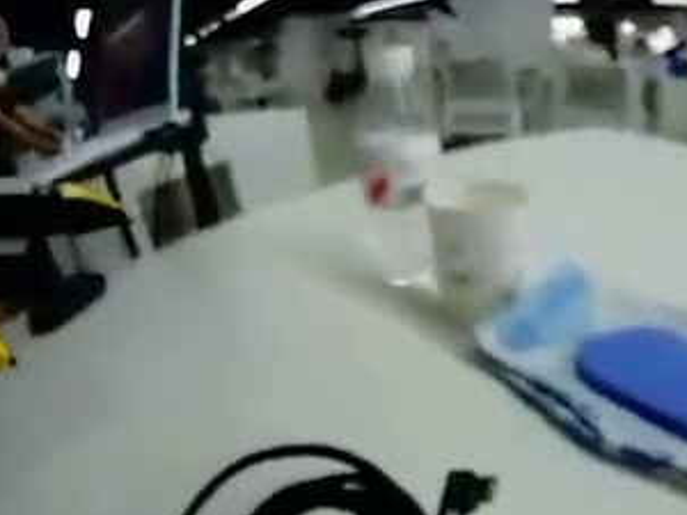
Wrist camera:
Straight-line distance, the surface at (21, 330) to the surface at (314, 378): 39.0cm.
Seen from the camera, the surface at (182, 106) lies at a depth of 58.6cm.
Behind the surface at (534, 513), at a greater camera distance, sits the surface at (223, 413), by 10.0cm.
The surface at (282, 479) lies at roughly 21.1cm from the camera.
